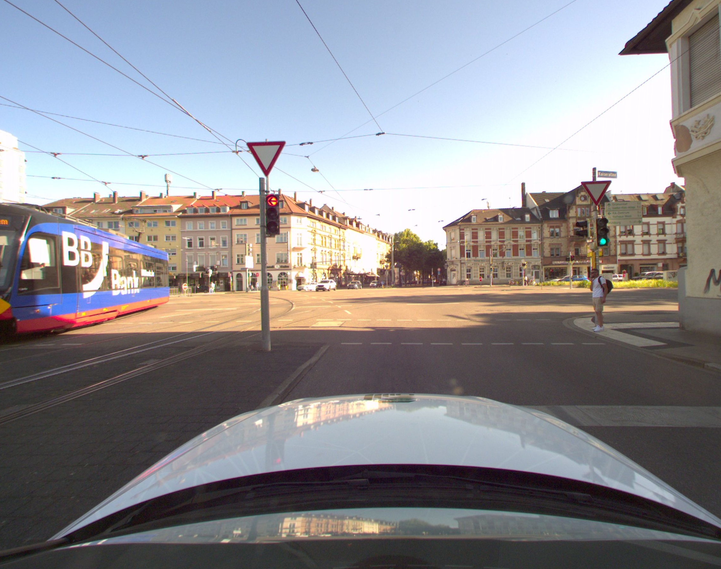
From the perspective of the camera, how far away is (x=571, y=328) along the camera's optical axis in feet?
27.6

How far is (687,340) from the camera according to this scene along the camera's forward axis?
6.09 meters

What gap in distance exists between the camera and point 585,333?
7678mm

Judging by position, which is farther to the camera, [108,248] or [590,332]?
[108,248]

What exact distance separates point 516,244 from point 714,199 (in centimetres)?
5337

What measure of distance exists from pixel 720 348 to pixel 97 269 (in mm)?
16817

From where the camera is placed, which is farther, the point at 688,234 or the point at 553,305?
the point at 553,305

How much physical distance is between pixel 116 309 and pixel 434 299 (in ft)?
51.7

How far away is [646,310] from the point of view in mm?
11842

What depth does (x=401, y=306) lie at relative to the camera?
51.1 feet

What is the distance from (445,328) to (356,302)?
9.91 metres

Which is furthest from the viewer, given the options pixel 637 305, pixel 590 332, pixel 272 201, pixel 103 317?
pixel 637 305

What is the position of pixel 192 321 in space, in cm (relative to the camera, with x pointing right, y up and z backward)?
(-597, -131, -1166)

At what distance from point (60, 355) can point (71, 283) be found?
3.73m

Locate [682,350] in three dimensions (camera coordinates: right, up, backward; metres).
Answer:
(6.23, -1.26, -5.50)

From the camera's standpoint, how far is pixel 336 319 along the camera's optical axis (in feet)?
35.8

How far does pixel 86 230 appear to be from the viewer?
1005 cm

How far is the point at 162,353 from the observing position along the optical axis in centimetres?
650

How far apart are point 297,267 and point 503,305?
47.4 m

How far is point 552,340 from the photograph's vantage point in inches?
274

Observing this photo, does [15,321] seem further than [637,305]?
No

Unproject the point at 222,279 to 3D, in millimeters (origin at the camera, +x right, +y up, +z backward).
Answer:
(-25716, 1057, -60641)

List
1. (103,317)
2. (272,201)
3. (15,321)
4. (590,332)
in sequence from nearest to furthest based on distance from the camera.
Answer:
(272,201) < (590,332) < (15,321) < (103,317)
